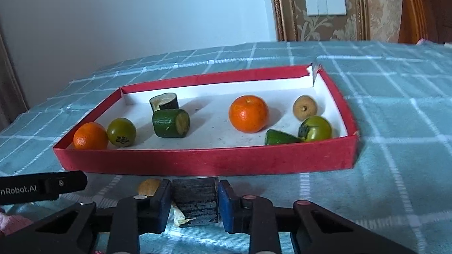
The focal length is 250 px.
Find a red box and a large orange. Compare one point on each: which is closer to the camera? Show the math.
Red box: at (336, 153), depth: about 17.4 cm
Large orange: at (248, 110), depth: about 25.1 cm
Depths: 17.4 < 25.1
Closer: red box
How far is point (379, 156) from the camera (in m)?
0.182
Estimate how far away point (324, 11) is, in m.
0.750
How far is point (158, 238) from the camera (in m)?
0.165
